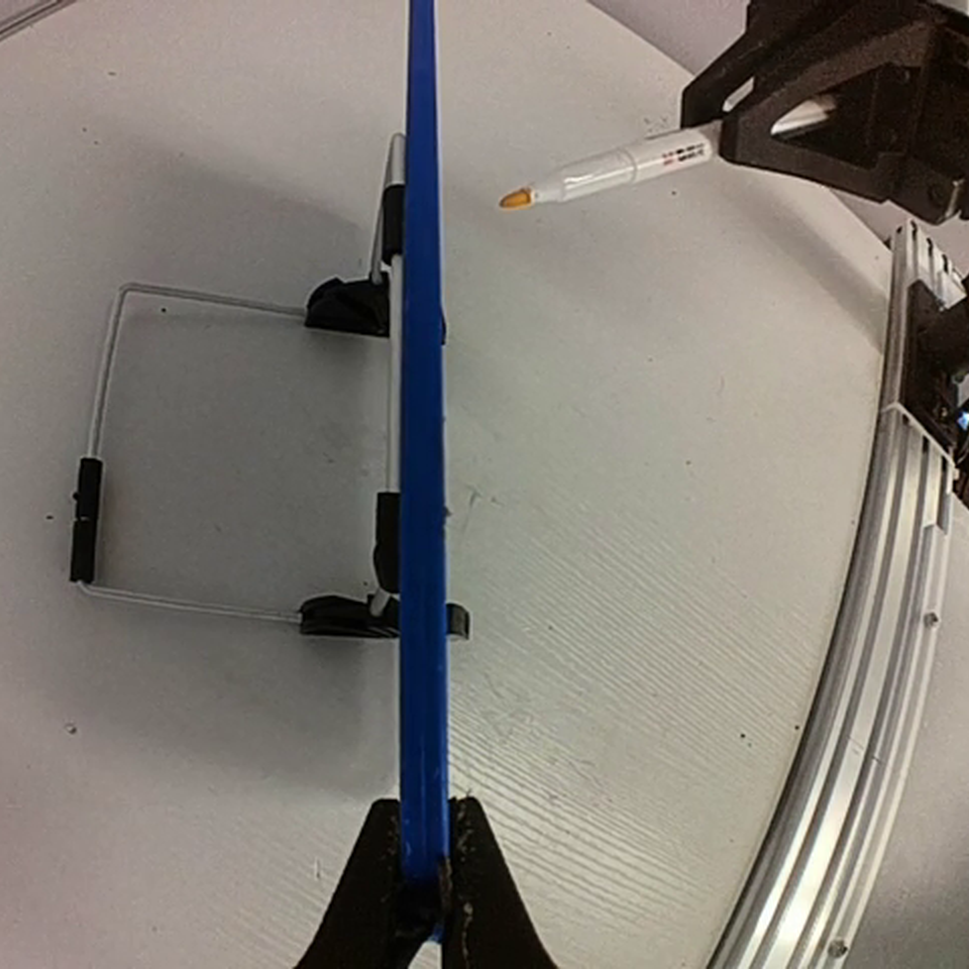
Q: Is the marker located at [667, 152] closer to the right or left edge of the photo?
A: right
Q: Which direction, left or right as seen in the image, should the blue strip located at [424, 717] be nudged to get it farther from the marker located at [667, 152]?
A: left
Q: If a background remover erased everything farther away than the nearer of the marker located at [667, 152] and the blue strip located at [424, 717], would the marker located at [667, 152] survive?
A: no
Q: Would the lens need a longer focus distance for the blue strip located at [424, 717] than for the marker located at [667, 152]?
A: no
